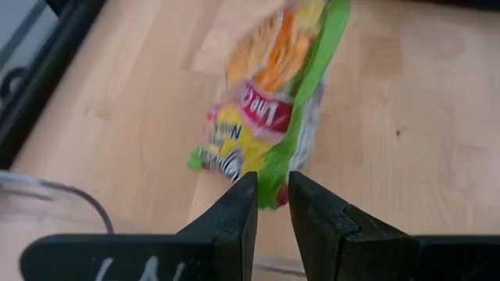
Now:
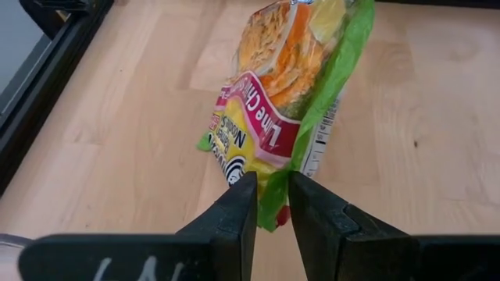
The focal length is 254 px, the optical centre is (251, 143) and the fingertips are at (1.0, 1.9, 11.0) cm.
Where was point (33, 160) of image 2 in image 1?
[45, 127]
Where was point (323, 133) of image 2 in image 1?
[313, 113]
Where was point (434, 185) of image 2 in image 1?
[410, 169]
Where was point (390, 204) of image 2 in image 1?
[370, 183]
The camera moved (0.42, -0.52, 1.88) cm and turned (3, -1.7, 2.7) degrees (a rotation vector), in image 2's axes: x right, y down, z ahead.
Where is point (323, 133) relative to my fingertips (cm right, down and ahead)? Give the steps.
Match in image 1: (313, 113)
Lens distortion: small, but there's too little parallax to triangulate reliably
Depth by eye ≈ 10.5 cm
Right of the camera = (x - centre x) · depth / focal length = (323 - 251) · 10.5 / 254 = 3.0 cm
Down from the camera = (y - centre y) · depth / focal length = (133 - 143) · 10.5 / 254 = -0.4 cm
From the fingertips = (right, down, depth) - fingertips = (3.0, -0.4, 10.5) - (1.0, 1.9, 11.0) = (2.0, -2.3, -0.5) cm
Is that point where the fingertips would close? no
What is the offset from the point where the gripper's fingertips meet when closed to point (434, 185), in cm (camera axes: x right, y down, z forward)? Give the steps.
Match in image 1: (410, 169)
Lens distortion: small
Without the rotation = (410, 169) rotated by (-3, 1.7, -2.7) degrees = (423, 175)
Parallax in x = 423 - 434 = -11 px
Pixels from centre = 423 - 251 = 172 px
Depth = (focal length · move right - pixels from centre · move ahead) / parallax = (254 · 0.42 - 172 · 1.88) / (-11) = (106.68 - 323.36) / (-11) = -216.68 / (-11) = 19.7 cm
Right of the camera ≈ 14.4 cm
Down from the camera ≈ 3.3 cm
From the fingertips = (right, down, depth) - fingertips = (14.4, 3.3, 19.7) - (1.0, 1.9, 11.0) = (13.4, 1.4, 8.7) cm
Is that point where the fingertips would close? no
